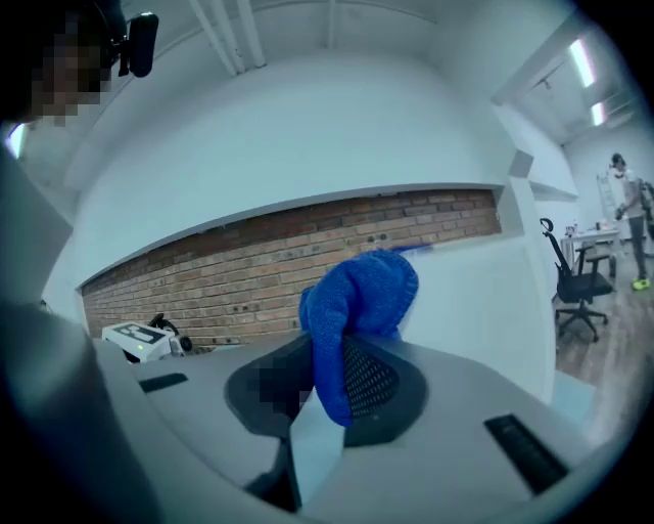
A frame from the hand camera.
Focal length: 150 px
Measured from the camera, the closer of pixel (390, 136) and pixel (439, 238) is pixel (390, 136).
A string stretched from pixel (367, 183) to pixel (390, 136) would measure 360 mm.
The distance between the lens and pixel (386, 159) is 683 mm.
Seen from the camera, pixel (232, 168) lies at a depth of 659 mm.
